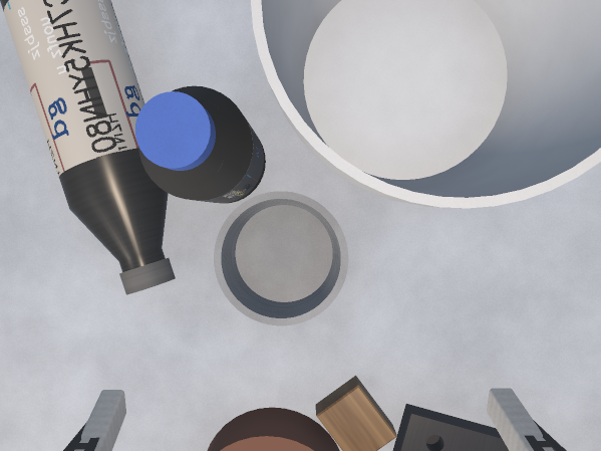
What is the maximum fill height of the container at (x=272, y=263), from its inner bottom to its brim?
around 4.1 cm
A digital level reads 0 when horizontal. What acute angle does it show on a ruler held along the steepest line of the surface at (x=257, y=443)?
around 0°
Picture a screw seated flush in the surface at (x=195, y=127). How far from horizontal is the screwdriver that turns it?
around 90°
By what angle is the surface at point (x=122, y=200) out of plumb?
around 61°
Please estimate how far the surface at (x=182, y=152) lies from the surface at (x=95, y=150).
around 10.2 cm
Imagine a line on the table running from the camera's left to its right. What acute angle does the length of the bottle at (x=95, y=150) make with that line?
around 72°
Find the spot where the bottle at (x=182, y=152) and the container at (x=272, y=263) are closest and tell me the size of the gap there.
around 0.5 cm
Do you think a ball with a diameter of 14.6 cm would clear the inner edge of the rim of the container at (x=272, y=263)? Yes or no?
no
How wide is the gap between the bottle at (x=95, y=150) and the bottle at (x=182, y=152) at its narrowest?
around 0.5 cm
